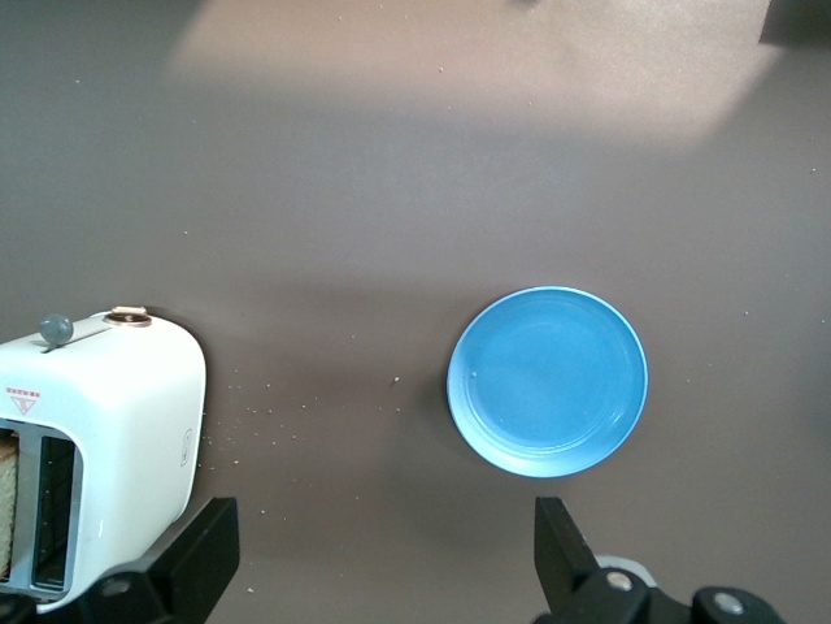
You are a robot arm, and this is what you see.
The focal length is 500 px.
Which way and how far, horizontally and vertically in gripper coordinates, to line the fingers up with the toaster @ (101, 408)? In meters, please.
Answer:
Left 0.223m; down 0.022m
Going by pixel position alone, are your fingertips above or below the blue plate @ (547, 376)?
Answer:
Below
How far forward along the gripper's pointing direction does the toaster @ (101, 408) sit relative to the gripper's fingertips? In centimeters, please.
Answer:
20.0cm
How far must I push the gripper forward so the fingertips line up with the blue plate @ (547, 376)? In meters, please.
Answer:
0.353m
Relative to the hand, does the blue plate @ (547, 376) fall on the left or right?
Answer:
Right
